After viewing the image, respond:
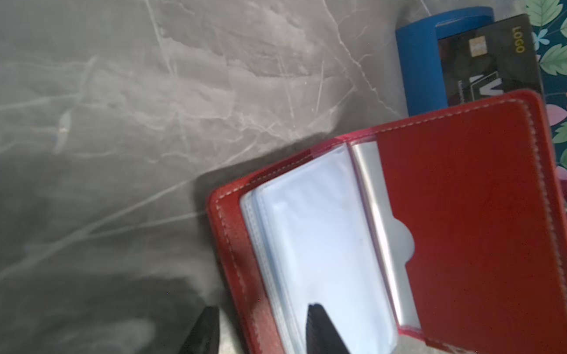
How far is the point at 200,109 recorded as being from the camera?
0.352ft

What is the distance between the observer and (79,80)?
0.271 feet

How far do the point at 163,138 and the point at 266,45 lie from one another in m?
0.064

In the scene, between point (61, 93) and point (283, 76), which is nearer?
point (61, 93)

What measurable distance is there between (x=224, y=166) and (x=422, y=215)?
0.302ft

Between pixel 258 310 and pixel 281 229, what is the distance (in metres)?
0.028

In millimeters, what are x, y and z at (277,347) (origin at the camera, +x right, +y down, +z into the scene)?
(-3, 59, 114)

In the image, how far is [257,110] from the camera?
4.88 inches

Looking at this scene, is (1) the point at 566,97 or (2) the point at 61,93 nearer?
(2) the point at 61,93

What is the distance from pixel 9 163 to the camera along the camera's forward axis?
0.236ft

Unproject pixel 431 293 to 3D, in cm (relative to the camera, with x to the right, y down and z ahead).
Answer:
(6.9, 5.1, 14.6)

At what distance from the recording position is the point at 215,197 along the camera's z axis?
104 millimetres

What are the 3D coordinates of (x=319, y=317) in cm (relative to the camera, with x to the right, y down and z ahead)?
(1.0, 3.7, 8.8)

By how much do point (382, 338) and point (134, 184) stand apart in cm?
13.4

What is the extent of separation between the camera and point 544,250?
0.111 m

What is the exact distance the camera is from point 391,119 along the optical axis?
0.193 metres

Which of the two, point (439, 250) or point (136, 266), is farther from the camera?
point (439, 250)

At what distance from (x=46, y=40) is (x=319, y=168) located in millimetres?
105

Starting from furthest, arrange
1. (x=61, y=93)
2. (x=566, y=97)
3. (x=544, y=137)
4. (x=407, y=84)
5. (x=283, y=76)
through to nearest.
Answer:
(x=566, y=97) → (x=407, y=84) → (x=283, y=76) → (x=544, y=137) → (x=61, y=93)

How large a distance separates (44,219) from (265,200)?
2.63 inches

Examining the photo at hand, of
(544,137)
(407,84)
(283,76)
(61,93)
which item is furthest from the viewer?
(407,84)

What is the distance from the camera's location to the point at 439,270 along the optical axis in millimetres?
140

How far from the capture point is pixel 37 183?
0.248 feet
